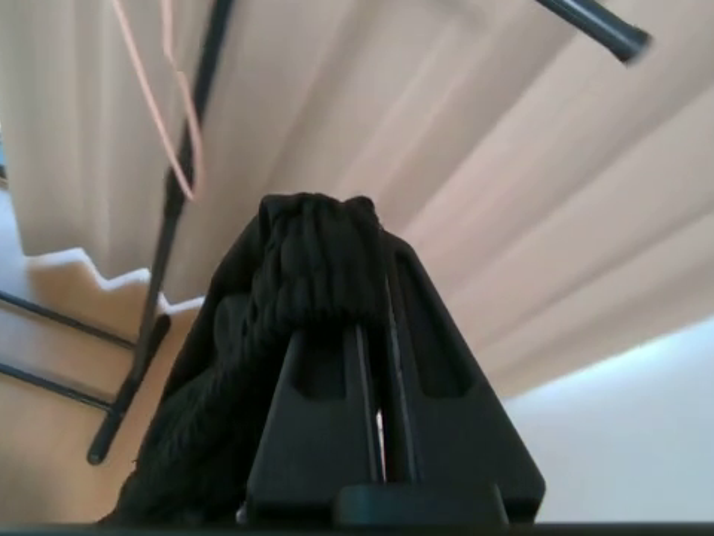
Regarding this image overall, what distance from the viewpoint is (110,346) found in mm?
1234

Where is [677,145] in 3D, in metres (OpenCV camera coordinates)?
(0.445, -0.171, 0.691)

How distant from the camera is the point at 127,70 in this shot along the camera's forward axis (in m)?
0.763

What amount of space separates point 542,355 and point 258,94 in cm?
92.1

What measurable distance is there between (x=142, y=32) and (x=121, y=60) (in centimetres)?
6.2

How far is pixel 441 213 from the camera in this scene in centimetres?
86.4

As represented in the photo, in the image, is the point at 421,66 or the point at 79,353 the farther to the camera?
the point at 79,353

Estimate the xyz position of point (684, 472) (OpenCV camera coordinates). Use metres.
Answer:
(0.606, 0.379, 0.918)

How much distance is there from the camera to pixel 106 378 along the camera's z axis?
119.1cm

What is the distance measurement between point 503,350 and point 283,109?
0.816 meters

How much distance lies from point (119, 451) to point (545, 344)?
41.71 inches

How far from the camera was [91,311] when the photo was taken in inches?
49.40

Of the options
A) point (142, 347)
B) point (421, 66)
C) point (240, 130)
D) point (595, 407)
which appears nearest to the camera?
point (421, 66)

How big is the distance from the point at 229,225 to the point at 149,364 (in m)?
0.469

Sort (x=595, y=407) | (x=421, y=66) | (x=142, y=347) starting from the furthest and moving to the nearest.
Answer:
(x=595, y=407) > (x=142, y=347) > (x=421, y=66)

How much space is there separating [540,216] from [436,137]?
235 mm

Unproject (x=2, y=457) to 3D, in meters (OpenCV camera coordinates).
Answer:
(-0.788, 0.423, 1.017)

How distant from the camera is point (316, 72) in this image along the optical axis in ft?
2.420

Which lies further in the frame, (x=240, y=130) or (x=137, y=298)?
(x=137, y=298)

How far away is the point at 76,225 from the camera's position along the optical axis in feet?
3.920

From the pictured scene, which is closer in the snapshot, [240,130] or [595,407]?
[240,130]

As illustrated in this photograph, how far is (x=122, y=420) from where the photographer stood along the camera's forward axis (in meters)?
1.146

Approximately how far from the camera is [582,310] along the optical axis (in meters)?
1.044
